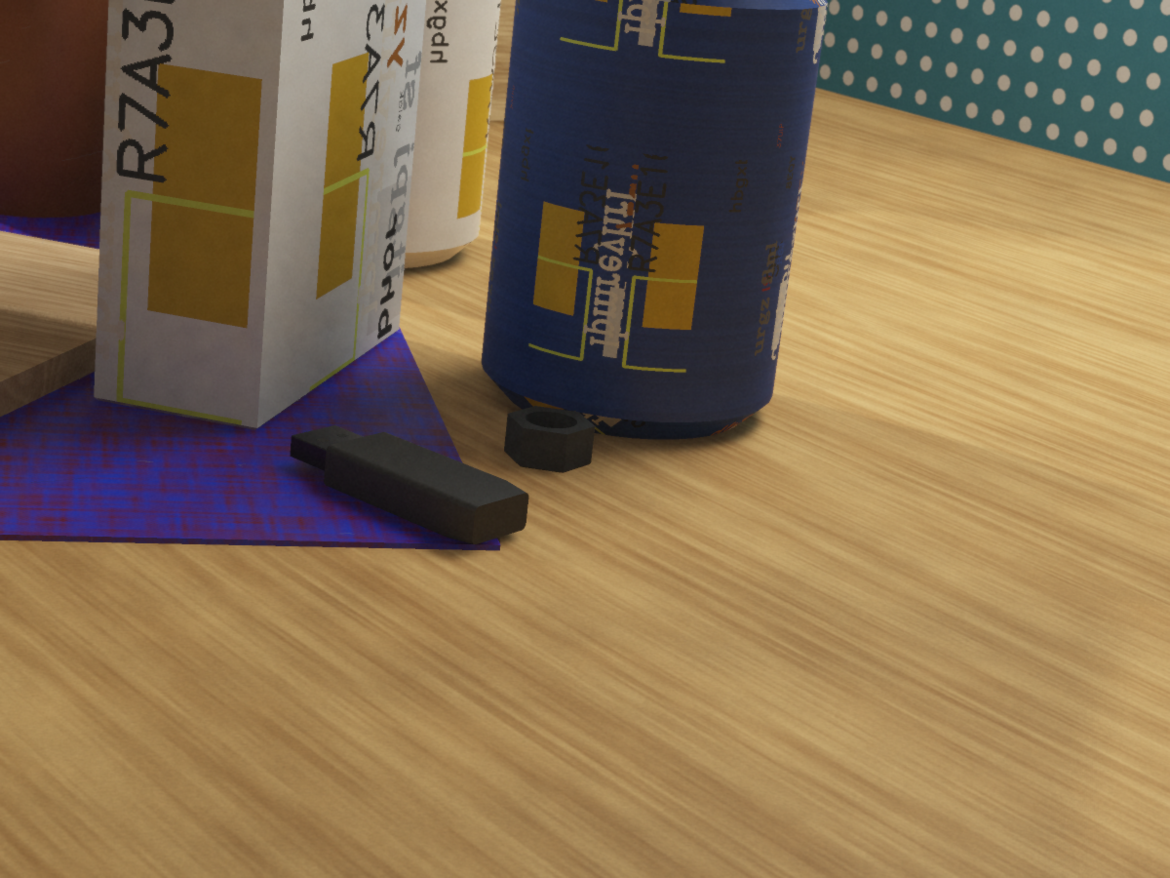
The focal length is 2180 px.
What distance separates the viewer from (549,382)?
46.9 cm

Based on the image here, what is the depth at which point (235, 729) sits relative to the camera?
12.70 inches

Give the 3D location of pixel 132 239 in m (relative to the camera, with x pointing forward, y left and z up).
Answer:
(0.443, 0.092, 0.041)

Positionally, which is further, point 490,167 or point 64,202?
point 490,167

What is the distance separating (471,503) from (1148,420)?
0.677 feet

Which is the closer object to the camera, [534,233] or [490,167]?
[534,233]

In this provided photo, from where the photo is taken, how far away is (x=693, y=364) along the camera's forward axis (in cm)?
46.5

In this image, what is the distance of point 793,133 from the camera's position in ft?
1.52

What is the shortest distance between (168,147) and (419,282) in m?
0.15

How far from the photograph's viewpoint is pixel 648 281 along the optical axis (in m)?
0.46

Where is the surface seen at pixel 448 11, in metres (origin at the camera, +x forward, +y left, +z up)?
(0.564, 0.035, 0.111)

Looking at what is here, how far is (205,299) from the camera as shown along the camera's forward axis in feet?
1.45

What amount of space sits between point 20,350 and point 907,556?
0.19 metres

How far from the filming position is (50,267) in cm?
52.3

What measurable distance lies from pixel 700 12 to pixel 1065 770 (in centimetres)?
17.8

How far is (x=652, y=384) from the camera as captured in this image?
1.522 feet

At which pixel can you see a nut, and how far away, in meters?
[549,439], 0.445 meters

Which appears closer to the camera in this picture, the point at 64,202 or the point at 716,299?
the point at 716,299
